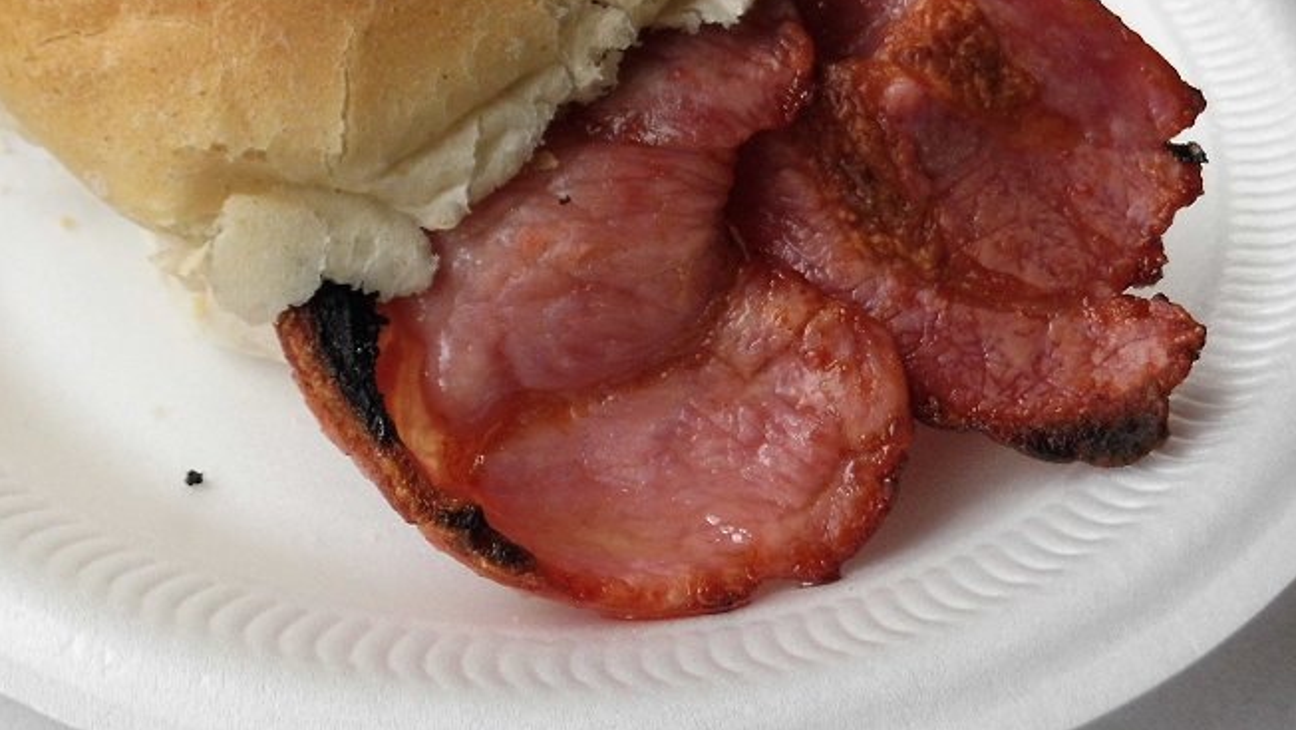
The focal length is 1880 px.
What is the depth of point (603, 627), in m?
0.181
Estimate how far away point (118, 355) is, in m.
0.210
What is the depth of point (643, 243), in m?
0.188
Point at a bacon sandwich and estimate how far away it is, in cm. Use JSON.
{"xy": [529, 42], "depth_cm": 18.2}
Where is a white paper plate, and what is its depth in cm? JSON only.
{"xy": [307, 597], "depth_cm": 18.2}
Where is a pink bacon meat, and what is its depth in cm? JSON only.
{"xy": [782, 271], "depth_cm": 19.9}
